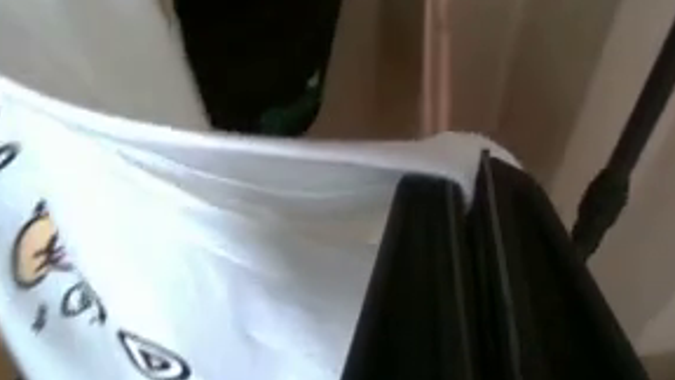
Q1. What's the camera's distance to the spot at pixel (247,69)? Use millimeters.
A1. Around 756 mm

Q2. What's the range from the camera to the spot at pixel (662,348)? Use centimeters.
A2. Around 113.4 cm

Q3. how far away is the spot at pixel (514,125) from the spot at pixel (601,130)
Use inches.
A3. Around 5.1 in

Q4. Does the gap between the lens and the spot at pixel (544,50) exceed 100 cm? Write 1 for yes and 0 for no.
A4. 0

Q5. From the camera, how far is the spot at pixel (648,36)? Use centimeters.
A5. Around 71.8 cm

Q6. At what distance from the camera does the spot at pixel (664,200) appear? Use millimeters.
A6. Around 935 mm

